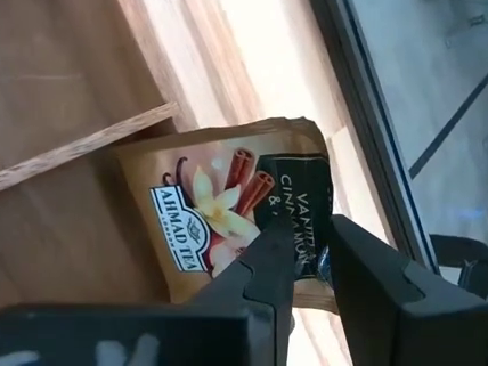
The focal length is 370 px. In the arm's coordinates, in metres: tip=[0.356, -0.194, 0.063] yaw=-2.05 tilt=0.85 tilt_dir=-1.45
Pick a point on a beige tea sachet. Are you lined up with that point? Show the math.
Beige tea sachet: at (235, 212)
Going straight down, the gripper lands at: (185, 214)
Error right in the image ≈ -0.016 m, ignoring height (the point only appears right of the landing spot because of the viewpoint)
Error up in the image ≈ 0.004 m
Image right, in the arm's axes = (cos(yaw), sin(yaw)) = (cos(-2.05), sin(-2.05)) = (-0.461, -0.887)
Image up, in the arm's axes = (-sin(yaw), cos(yaw)) = (0.887, -0.461)
Move = error right · image right + error up · image up = -0.016 · (-0.461, -0.887) + 0.004 · (0.887, -0.461) = (0.011, 0.012) m
Target = tip + move = (0.356, -0.194) + (0.011, 0.012) = (0.367, -0.182) m
Length of the move = √(0.011² + 0.012²) = 0.016 m
Lined up (within 0.02 m)? 0.016 < 0.02, so yes
